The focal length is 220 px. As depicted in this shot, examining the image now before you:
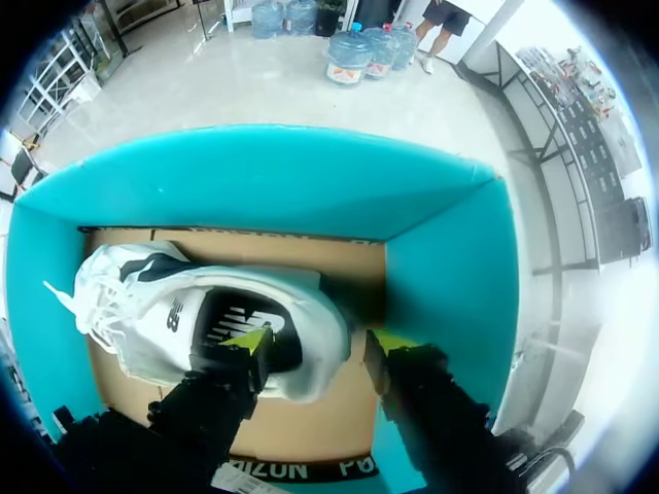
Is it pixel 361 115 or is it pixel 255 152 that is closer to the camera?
pixel 255 152

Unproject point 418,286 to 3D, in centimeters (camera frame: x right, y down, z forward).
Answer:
(7.1, 2.7, 14.9)

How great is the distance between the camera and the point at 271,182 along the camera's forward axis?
94 mm

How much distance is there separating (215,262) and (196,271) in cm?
8.9

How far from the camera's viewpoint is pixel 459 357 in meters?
0.094

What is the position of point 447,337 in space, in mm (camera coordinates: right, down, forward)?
(77, 54, 110)

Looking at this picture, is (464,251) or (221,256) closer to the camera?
(464,251)

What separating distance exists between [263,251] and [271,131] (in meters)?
0.149

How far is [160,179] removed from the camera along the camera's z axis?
0.082 meters

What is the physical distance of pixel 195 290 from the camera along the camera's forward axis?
114mm

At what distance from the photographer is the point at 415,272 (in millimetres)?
154

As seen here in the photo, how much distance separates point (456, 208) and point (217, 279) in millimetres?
140

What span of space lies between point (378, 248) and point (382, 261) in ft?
0.046

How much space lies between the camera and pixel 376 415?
18.6 centimetres

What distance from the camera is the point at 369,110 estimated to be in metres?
0.971

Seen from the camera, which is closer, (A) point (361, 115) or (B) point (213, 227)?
(B) point (213, 227)

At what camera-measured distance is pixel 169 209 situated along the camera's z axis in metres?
0.122

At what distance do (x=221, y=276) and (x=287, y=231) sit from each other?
0.076 meters

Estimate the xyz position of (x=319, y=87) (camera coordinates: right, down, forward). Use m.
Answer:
(-0.014, -0.831, 0.894)

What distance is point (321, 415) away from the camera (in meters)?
0.180

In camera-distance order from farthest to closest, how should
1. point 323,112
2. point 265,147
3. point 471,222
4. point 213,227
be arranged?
point 323,112 > point 213,227 > point 471,222 > point 265,147

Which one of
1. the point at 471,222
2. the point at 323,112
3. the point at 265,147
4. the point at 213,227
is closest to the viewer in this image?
the point at 265,147

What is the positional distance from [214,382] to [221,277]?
6.2 centimetres
